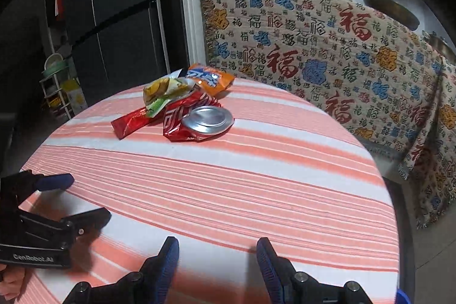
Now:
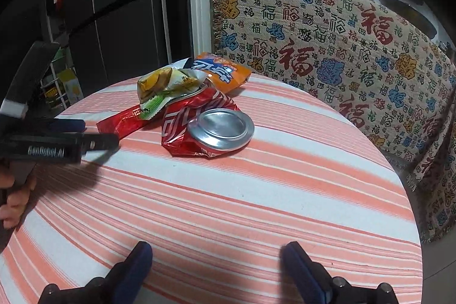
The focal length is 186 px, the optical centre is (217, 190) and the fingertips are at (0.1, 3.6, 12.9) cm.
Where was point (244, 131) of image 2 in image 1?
[224, 120]
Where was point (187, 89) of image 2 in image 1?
[181, 93]
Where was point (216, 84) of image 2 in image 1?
[205, 88]
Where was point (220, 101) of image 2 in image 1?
[207, 101]
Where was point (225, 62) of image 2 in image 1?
[213, 70]
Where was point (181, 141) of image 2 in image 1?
[178, 131]
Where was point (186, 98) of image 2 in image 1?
[180, 99]
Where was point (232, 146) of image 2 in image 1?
[215, 131]
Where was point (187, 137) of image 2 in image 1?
[182, 127]
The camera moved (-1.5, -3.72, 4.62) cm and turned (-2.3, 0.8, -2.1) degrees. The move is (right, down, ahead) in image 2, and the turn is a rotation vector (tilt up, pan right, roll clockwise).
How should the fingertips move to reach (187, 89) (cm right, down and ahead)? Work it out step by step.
Match in image 1: (181, 93)
Lens distortion: too large to triangulate
Depth by eye: about 16.8 cm
Right of the camera: about -3.1 cm
Down from the camera: about -10.3 cm
From the fingertips = (right, down, depth) - fingertips = (-3.1, -10.3, 16.8) - (0.1, 3.6, 12.9) = (-3.2, -13.9, 3.9) cm
Between the fingers? no
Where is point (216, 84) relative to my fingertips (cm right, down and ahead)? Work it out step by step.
Match in image 1: (205, 88)
Lens distortion: too large to triangulate
Depth by eye: about 21.0 cm
Right of the camera: about -0.2 cm
Down from the camera: about -13.5 cm
From the fingertips = (right, down, depth) - fingertips = (-0.2, -13.5, 21.0) - (0.1, 3.6, 12.9) = (-0.3, -17.1, 8.1) cm
Between the fingers? no
